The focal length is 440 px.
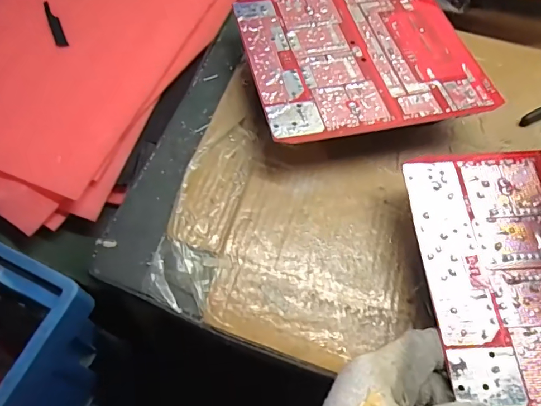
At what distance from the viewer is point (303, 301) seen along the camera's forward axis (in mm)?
335

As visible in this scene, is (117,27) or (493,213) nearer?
(493,213)

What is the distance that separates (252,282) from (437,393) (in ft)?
0.465

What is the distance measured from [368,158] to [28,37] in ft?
1.418

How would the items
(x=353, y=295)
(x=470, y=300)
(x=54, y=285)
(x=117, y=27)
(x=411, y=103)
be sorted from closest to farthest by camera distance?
(x=54, y=285) → (x=470, y=300) → (x=353, y=295) → (x=411, y=103) → (x=117, y=27)

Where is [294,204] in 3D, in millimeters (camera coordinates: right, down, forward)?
(19, 1, 371)

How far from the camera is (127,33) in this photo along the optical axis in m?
0.527

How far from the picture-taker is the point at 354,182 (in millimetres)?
389

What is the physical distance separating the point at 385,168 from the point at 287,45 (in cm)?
14.4

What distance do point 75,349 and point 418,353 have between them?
252 mm

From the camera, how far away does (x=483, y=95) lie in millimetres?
385

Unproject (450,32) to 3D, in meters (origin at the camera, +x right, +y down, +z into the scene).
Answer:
(0.166, -0.160, 0.424)

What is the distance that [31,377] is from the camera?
0.862ft

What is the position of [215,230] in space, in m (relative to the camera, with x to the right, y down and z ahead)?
(-0.046, 0.022, 0.352)

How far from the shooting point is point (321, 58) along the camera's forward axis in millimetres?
399

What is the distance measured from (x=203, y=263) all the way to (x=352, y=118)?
169 millimetres

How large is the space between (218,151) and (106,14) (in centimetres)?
29.0

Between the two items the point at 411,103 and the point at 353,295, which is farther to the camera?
the point at 411,103

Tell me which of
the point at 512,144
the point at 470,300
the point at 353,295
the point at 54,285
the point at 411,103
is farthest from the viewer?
the point at 512,144

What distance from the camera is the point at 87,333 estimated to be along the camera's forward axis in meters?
0.339

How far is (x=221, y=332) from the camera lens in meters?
0.315

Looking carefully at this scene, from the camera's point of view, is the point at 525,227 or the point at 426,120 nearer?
the point at 525,227

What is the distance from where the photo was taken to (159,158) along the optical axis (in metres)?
0.381
